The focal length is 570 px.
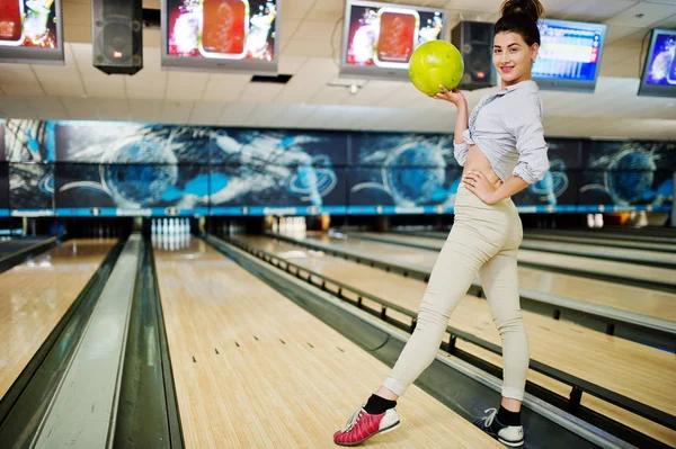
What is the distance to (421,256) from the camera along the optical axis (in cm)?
639

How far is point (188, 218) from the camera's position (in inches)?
425

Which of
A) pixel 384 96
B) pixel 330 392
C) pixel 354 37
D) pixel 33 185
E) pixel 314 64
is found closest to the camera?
pixel 330 392

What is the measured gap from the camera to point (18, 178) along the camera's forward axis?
29.6 ft

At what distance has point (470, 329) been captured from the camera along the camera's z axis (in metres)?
3.07

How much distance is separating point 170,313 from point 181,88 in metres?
3.53

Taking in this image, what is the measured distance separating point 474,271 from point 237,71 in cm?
281

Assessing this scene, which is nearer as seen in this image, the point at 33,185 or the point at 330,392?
the point at 330,392

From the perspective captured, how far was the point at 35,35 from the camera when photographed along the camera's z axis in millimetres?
3520

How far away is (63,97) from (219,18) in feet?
13.0

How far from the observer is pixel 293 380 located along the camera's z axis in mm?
2244

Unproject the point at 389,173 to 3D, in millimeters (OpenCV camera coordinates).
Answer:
(979, -969, 10969)

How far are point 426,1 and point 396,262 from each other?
2.52 m

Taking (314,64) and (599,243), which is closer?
(314,64)

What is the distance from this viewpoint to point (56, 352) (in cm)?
263

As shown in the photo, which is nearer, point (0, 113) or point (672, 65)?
point (672, 65)

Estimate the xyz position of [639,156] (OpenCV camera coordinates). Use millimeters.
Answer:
(6225, -1396, 11859)

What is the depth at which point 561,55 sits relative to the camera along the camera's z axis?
4.45 metres

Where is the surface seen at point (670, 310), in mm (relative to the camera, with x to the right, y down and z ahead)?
(1934, 497, 3336)

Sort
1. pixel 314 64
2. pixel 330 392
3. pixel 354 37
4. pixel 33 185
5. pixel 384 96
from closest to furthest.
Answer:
pixel 330 392 → pixel 354 37 → pixel 314 64 → pixel 384 96 → pixel 33 185

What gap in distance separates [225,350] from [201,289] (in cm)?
183

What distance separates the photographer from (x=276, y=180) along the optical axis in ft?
33.8

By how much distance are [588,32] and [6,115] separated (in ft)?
25.0
